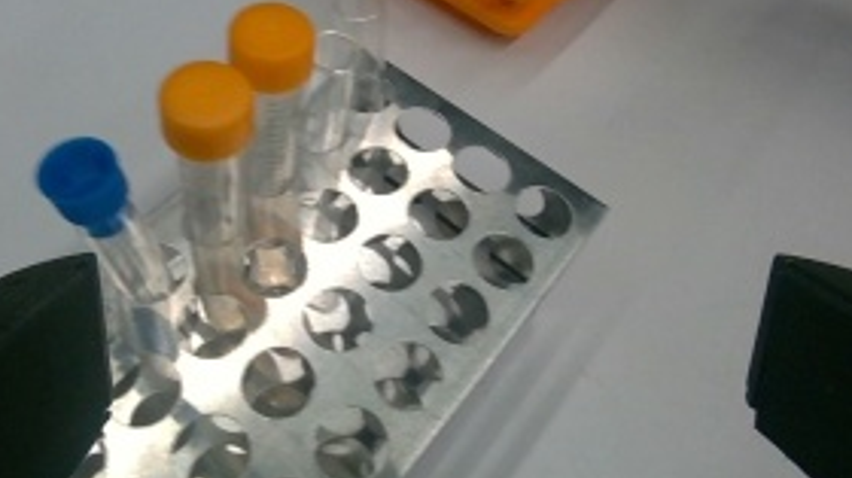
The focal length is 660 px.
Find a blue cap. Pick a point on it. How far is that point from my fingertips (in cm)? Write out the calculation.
Where the fingertips would meet: at (424, 275), depth ≈ 11.4 cm
Blue cap: at (80, 175), depth ≈ 13.4 cm
Forward = object depth − fingertip depth = 13.4 − 11.4 = 2.0 cm
Right of the fingertips ≈ -6.8 cm
Down from the fingertips ≈ -1.9 cm
Total distance = √(forward² + right² + down²) = √(2.0² + (-6.8)² + (-1.9)²) = 7.3 cm
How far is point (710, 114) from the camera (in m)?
0.343
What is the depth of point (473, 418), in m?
0.245
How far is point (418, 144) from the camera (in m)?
0.213
